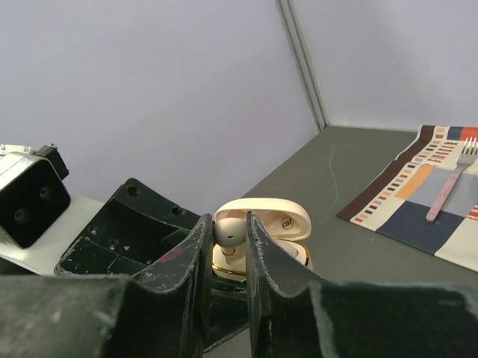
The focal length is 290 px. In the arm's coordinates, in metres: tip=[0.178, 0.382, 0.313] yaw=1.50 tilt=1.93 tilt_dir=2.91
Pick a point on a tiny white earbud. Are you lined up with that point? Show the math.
Tiny white earbud: at (229, 229)
Going straight down, the gripper lands at: (231, 221)
Offset right in the picture ≈ 0.000 m
Offset up in the picture ≈ -0.008 m
Picture right, in the arm's axes = (cos(yaw), sin(yaw)) = (cos(1.50), sin(1.50)) = (0.071, 0.997)
Picture up, in the arm's axes = (-sin(yaw), cos(yaw)) = (-0.997, 0.071)
Move = offset right × picture right + offset up × picture up = 0.000 × (0.071, 0.997) + (-0.008) × (-0.997, 0.071) = (0.008, -0.001) m
Target = tip + move = (0.178, 0.382) + (0.008, -0.001) = (0.186, 0.381) m
Distance to move = √(0.008² + (-0.001)²) = 0.008 m
Lined up (within 0.02 m)? 0.008 < 0.02, so yes
